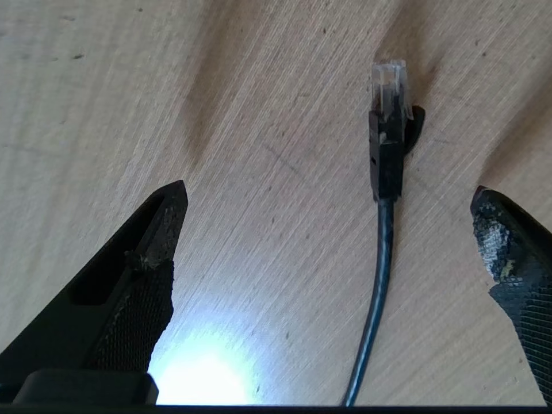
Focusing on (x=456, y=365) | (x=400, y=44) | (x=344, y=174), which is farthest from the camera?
(x=456, y=365)

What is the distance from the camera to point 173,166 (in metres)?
0.136

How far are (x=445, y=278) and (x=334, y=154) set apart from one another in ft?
0.230

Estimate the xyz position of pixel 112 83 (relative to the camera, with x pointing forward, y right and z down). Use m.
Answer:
(0.124, -0.052, -0.040)

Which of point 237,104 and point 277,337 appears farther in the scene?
point 277,337

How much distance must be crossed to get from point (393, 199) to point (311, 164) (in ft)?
0.100

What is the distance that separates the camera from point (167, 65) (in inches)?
4.71

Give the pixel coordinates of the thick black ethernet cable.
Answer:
(386,241)

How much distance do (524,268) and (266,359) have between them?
0.129 m

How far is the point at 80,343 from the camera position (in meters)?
0.065

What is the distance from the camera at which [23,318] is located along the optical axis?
18.4 centimetres

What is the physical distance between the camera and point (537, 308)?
0.081 metres

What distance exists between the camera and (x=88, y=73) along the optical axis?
0.124 meters

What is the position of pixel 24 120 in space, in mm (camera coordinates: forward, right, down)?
(135, -87, -30)

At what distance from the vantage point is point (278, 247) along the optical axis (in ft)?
0.488

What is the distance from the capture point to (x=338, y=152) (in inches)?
5.01

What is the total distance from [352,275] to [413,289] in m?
0.026

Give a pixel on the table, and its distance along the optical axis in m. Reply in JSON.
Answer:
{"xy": [74, 86], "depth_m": 0.126}

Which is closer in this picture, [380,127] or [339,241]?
[380,127]
